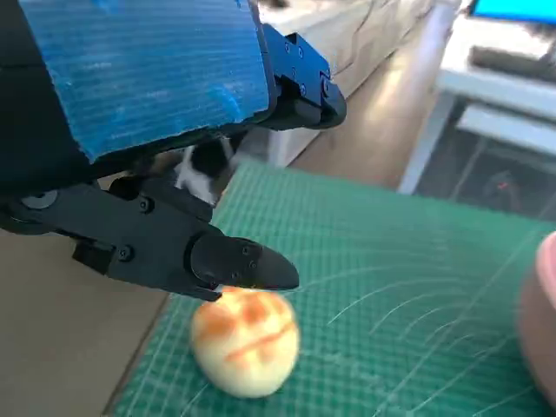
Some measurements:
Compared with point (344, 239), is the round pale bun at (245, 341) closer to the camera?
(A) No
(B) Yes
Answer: B
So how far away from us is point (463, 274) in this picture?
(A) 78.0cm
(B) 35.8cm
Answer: B
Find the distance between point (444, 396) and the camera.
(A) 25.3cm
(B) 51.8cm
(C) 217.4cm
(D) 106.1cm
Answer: A
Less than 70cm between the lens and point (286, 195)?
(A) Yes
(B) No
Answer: A
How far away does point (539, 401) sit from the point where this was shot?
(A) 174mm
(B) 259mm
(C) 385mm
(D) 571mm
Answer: B
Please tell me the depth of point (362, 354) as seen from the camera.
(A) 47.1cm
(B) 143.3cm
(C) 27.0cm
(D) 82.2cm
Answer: C
